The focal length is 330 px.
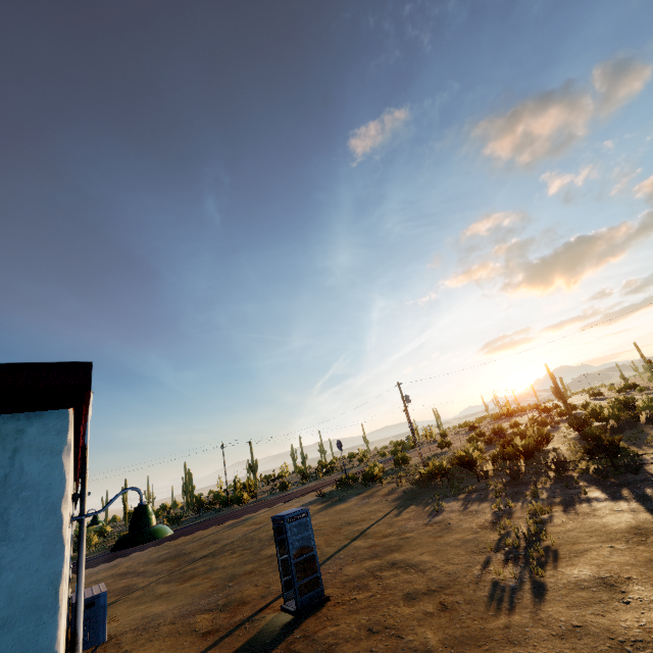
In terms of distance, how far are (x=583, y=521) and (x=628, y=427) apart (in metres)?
21.9

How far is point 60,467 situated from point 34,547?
363 millimetres

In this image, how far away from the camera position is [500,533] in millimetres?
12227

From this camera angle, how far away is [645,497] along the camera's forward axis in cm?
1230

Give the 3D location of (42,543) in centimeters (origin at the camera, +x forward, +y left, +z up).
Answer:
(163, 142, -109)

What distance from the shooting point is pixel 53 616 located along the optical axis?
1.56 meters

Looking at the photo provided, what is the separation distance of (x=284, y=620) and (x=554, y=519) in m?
10.4

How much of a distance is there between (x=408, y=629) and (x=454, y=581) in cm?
257

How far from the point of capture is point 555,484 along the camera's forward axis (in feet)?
56.6

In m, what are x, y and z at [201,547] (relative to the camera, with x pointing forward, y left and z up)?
(23.11, 8.85, -15.63)

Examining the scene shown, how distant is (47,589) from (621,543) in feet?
44.5

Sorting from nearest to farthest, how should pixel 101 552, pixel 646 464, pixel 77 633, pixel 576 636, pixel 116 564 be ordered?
pixel 77 633 → pixel 576 636 → pixel 646 464 → pixel 116 564 → pixel 101 552

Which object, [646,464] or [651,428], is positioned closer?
[646,464]

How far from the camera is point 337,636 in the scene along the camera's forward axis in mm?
8242

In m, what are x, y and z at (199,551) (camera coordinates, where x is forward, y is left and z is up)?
(22.16, 8.62, -15.27)

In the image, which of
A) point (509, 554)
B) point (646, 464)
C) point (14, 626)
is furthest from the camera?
point (646, 464)

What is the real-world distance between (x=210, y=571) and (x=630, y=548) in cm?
1783

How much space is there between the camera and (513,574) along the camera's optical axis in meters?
8.88

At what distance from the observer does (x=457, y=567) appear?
10.5 metres

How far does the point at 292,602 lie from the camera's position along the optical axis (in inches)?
414

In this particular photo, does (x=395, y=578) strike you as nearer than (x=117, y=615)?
Yes

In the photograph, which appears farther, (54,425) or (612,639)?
(612,639)

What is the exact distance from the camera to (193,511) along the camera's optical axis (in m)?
50.0
